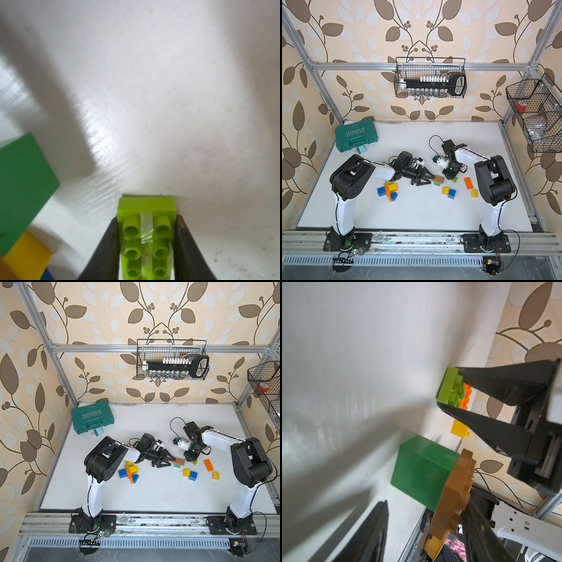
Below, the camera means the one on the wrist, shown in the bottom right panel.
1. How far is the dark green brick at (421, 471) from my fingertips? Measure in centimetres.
2.2 centimetres
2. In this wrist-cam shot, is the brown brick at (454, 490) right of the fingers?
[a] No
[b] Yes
[b]
